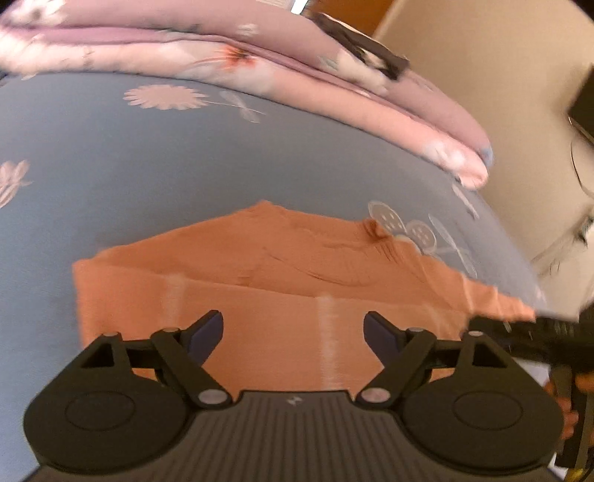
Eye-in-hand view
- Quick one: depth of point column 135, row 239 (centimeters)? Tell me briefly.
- 20.5 centimeters, roughly.
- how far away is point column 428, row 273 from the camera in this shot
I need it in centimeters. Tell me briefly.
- Approximately 34.1 centimeters.
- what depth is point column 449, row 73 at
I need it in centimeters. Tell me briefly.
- About 141.2 centimeters.
